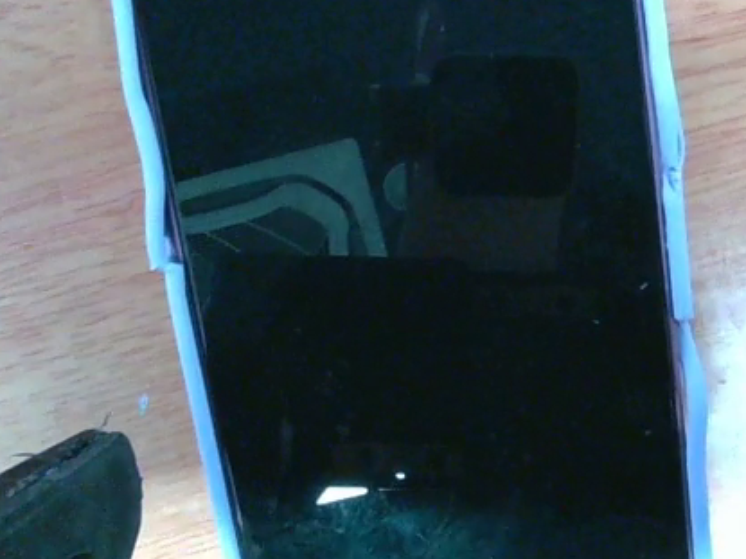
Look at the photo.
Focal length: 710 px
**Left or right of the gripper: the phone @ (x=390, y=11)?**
left

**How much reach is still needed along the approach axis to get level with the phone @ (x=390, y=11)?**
~1.3 in

